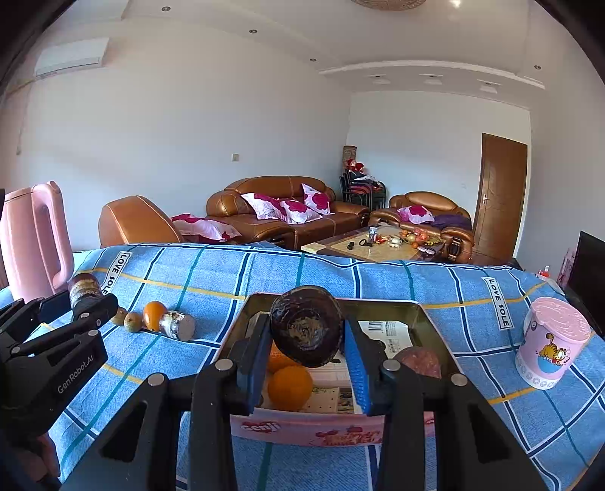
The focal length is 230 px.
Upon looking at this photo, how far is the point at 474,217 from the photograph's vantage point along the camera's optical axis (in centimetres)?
314.0

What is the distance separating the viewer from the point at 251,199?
7.443ft

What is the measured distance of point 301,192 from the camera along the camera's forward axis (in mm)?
3042

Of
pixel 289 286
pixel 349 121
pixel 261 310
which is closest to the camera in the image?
pixel 261 310

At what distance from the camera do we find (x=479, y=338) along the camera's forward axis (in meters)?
0.24

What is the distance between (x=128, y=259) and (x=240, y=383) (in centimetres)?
38.1

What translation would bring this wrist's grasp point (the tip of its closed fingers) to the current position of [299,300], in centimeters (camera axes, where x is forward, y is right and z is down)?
(-1.8, -0.4, -1.7)

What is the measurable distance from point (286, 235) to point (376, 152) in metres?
2.94

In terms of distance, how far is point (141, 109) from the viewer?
144.2cm

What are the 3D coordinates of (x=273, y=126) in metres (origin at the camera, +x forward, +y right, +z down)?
(2.771, -0.421, -1.823)

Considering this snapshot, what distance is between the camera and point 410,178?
3638 mm

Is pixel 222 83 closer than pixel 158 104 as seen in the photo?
No

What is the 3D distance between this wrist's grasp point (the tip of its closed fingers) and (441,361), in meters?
0.15

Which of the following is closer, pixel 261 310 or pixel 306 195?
pixel 261 310

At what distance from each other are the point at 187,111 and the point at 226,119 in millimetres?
506

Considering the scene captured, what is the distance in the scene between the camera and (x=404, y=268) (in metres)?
0.32

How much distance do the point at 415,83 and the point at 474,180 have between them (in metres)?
1.95

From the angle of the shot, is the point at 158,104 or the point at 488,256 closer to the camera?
the point at 158,104

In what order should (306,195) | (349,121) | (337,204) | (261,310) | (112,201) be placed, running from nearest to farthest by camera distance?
(261,310), (112,201), (306,195), (337,204), (349,121)

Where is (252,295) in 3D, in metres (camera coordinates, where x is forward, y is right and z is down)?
(0.254, -0.059, 0.040)

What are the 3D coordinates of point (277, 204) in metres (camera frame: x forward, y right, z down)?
(2.360, -0.286, -0.579)

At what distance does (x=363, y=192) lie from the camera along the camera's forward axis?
3634 millimetres

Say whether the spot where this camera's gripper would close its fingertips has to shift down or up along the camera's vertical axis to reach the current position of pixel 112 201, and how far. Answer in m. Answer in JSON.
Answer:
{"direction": "up", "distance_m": 0.372}

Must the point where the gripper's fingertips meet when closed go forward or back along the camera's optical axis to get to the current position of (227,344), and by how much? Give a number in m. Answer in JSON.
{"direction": "forward", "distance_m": 0.050}

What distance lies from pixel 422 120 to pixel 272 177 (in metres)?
2.92

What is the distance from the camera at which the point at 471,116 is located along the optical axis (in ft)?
8.64

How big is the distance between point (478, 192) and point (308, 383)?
13.920ft
